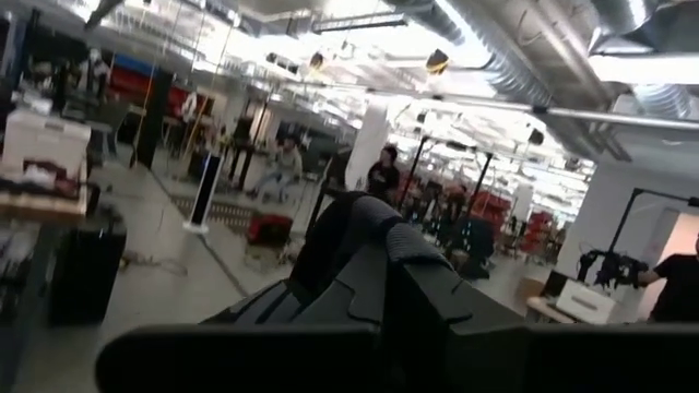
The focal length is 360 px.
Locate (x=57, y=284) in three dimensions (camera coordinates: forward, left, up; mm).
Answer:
(1766, 1480, -448)

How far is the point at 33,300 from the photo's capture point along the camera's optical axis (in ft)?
4.869

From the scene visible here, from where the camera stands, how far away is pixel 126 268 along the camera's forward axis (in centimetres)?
270.7

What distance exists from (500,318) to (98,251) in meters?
2.249

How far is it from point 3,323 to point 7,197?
0.736 metres

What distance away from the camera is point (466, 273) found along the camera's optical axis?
3.929m

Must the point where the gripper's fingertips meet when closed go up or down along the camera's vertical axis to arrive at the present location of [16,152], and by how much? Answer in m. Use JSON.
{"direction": "up", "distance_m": 0.208}

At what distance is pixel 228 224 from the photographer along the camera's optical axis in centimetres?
441.6

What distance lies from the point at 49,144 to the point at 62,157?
73 millimetres

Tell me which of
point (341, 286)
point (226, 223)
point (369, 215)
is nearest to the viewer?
point (341, 286)

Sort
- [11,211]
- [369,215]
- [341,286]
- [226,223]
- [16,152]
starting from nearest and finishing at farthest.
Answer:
[341,286]
[369,215]
[11,211]
[16,152]
[226,223]

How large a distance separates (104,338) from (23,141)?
43.57 inches

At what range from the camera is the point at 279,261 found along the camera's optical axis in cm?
389.5

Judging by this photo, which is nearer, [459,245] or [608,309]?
[608,309]

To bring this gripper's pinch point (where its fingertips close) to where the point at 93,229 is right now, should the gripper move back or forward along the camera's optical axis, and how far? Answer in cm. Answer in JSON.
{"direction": "forward", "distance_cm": 169.8}

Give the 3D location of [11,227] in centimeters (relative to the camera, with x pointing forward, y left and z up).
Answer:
(214.4, 207.7, -19.4)

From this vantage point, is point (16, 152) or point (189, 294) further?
point (189, 294)

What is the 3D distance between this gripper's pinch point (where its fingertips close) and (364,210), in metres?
0.017

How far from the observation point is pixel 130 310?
224.0cm

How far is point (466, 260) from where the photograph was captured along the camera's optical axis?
12.323 feet

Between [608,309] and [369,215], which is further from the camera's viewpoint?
[608,309]

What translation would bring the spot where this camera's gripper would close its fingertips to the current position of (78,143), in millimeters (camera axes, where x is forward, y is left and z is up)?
(1556, 1306, 271)

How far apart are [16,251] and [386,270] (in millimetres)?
2613

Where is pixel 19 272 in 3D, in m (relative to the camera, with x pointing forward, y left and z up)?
(1.744, 1.651, -0.382)

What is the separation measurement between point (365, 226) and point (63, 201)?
1698 millimetres

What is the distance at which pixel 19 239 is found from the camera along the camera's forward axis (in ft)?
6.662

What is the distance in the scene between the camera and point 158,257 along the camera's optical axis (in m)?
3.057
